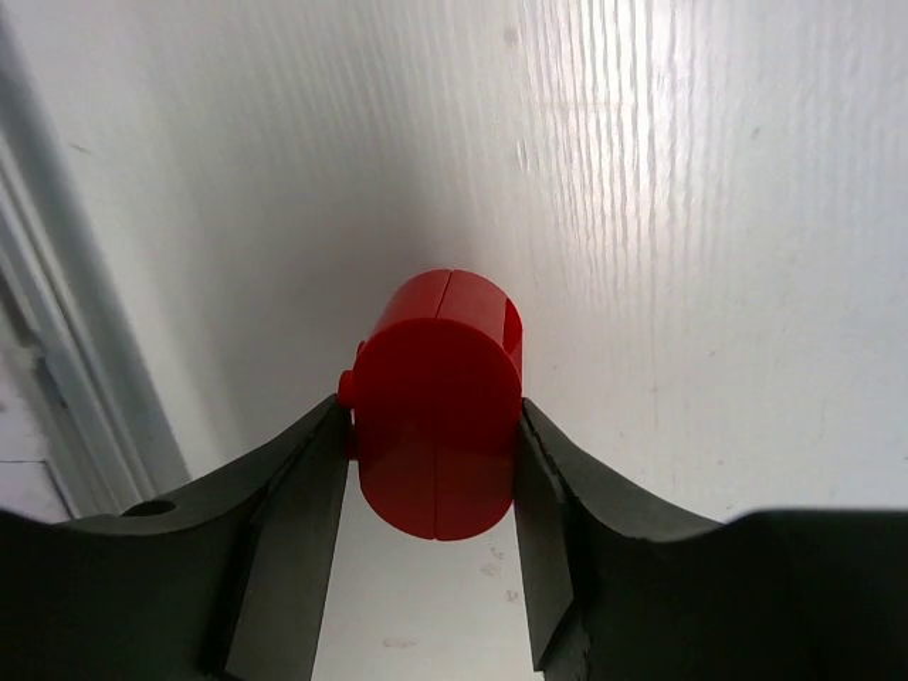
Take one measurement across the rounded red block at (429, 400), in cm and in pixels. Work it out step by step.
Actual span ≈ 7.0 cm
Edges: (429, 273), (429, 538)
Span in the image = 538 - 273 = 265 px
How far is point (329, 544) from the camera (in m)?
0.124
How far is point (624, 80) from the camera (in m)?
0.153
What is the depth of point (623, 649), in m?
0.061
